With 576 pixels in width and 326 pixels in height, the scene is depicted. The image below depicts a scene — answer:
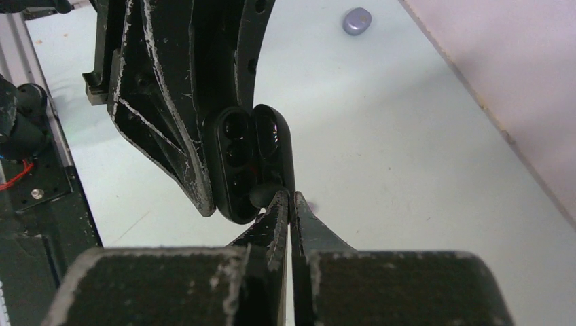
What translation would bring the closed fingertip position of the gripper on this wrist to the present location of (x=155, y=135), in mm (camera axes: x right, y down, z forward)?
(-79, -34, 21)

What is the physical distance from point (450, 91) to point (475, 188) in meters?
0.20

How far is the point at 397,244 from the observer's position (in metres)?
0.47

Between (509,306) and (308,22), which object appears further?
(308,22)

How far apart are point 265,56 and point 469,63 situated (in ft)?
1.34

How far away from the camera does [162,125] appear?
16.1 cm

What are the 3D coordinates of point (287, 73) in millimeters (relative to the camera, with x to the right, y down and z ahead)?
(-5, -168, 544)

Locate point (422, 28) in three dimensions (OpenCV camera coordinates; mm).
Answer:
(287, -296, 631)

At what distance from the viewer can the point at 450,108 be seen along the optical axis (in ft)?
1.86

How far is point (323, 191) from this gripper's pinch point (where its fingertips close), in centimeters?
33.5

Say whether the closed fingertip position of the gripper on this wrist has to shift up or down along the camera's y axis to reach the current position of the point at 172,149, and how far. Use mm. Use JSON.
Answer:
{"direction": "up", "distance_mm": 26}

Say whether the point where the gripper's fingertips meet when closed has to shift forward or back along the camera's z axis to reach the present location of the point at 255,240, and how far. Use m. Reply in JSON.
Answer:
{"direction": "back", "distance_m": 0.065}

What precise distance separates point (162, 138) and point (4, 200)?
0.41 metres

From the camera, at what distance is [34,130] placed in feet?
1.36

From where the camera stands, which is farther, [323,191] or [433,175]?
[433,175]

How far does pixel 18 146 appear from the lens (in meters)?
0.39

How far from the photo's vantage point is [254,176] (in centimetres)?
16.1

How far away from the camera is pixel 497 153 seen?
54.8cm

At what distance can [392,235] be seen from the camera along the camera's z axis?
470mm

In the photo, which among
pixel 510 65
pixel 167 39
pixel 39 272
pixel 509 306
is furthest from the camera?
pixel 510 65

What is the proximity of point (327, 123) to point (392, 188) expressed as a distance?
0.16 meters

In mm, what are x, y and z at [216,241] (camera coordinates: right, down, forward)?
(-110, 115, 433)

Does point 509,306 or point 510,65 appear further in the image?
point 510,65

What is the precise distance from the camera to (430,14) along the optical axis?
2.020ft

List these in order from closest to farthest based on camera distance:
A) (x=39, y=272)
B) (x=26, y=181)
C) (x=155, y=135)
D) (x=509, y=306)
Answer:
(x=155, y=135) → (x=39, y=272) → (x=26, y=181) → (x=509, y=306)

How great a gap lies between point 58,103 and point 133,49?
17.73 inches

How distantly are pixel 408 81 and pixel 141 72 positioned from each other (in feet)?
1.77
